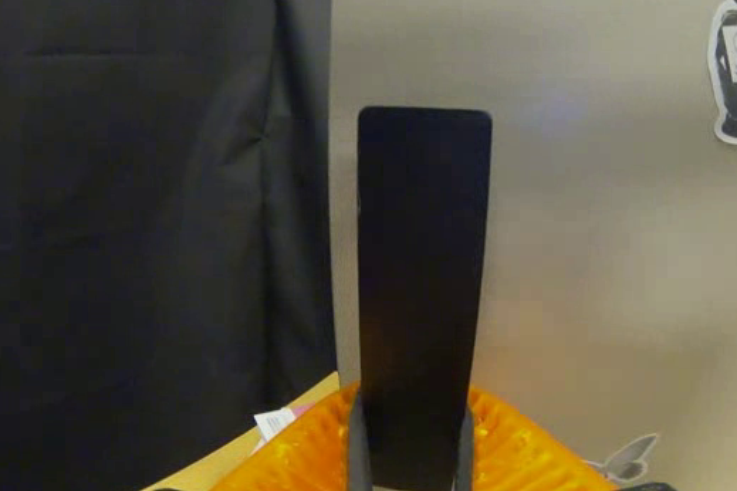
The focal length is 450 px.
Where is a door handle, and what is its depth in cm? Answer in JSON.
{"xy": [422, 290], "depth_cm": 11.6}
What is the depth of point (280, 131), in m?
0.820
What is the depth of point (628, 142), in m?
0.122
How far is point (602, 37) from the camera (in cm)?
12.0
